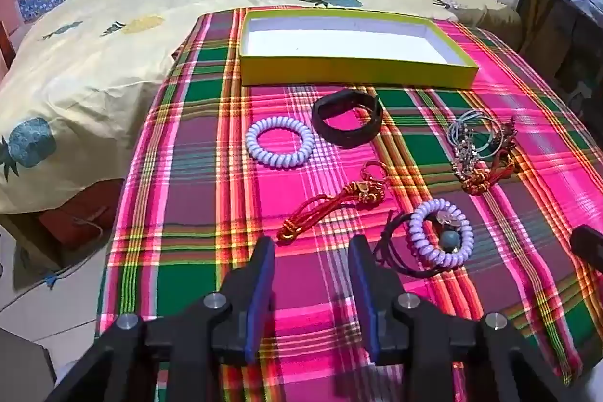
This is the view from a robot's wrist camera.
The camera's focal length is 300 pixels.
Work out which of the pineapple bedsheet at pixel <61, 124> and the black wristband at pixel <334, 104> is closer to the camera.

the black wristband

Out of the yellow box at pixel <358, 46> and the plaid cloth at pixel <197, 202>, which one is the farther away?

the yellow box

